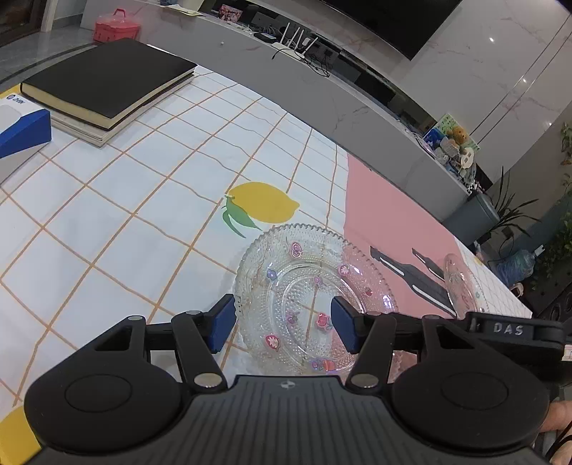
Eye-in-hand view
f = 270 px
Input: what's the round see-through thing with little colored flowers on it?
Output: a glass plate
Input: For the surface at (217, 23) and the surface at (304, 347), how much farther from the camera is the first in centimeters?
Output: 90.6 cm.
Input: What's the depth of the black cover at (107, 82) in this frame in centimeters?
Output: 19.9 cm.
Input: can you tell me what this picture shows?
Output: a clear flowered dish sits on a tile-patterned cloth with lemons on it, with black gripper fingers in front, a dark notebook to the left and a long grey ledge with a screen behind.
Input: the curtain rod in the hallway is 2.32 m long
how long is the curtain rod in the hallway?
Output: 2.32 m
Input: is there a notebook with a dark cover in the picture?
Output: yes, there is
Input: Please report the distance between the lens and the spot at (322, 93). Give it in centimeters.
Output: 129.9 cm.
